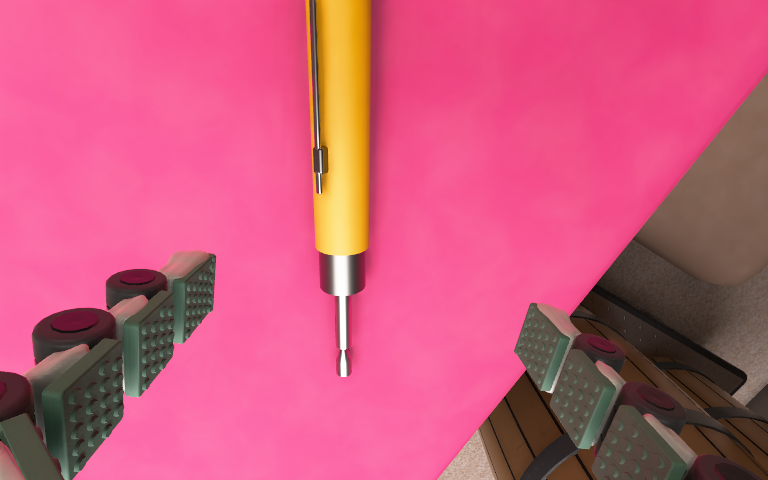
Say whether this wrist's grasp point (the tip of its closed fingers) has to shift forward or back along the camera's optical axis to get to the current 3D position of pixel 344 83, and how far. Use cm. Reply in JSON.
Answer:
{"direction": "forward", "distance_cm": 6.6}

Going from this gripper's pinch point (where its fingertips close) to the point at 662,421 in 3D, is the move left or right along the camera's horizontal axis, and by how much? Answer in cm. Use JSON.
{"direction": "right", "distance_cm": 7.2}

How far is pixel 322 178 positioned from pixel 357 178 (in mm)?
21

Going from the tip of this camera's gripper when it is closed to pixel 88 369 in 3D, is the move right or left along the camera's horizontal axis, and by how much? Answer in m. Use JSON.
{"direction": "left", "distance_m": 0.054}

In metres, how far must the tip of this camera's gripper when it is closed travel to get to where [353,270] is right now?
0.11

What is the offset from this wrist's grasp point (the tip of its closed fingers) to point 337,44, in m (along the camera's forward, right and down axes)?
(0.059, -0.021, -0.127)

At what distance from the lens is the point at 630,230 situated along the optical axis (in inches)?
11.49

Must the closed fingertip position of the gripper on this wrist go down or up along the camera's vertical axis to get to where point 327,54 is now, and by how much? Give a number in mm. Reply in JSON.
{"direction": "up", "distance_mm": 123}

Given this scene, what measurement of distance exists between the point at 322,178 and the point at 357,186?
0.070 feet

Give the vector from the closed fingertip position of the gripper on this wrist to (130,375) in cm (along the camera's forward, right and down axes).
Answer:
(-5.0, -5.9, 0.9)

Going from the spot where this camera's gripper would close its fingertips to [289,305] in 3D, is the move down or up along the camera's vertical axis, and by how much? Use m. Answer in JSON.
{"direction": "down", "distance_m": 0.024}

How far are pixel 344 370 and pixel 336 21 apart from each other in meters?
0.23

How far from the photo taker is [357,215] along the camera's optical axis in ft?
0.80

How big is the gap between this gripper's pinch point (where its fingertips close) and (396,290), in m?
0.14

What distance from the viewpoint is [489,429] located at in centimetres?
74.3

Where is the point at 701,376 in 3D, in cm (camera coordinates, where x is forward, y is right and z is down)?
(100.1, 80.9, 34.8)

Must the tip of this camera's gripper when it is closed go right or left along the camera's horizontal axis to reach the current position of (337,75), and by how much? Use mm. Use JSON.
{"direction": "left", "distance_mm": 21}

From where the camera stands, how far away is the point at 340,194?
235 mm

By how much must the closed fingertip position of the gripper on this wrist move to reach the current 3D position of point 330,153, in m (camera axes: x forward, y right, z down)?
(0.080, -0.027, -0.074)

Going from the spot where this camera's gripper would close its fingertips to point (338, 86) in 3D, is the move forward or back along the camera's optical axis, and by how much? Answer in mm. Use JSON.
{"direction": "forward", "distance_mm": 66}
